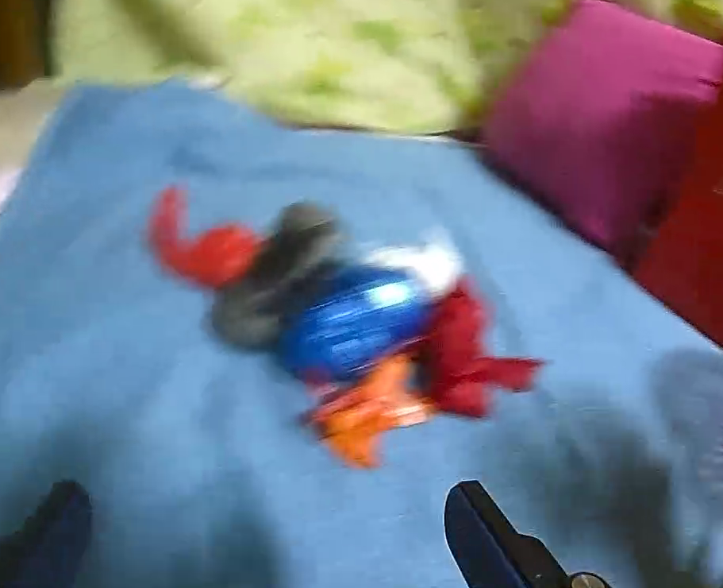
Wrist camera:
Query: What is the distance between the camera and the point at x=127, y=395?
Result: 28.7 cm
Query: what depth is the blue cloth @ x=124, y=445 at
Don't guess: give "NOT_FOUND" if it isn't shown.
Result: 25.7 cm
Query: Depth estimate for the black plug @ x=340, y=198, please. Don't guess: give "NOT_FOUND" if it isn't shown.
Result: NOT_FOUND
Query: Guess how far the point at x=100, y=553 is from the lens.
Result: 20.0 cm
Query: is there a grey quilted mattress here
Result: no
